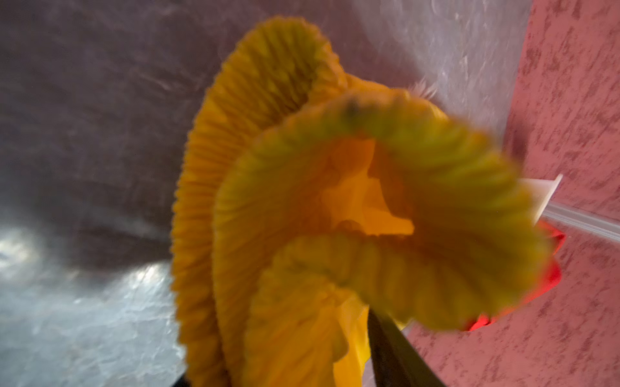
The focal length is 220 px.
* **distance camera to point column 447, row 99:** 0.217 metres
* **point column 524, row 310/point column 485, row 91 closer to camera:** point column 485, row 91
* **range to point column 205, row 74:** 0.077 metres
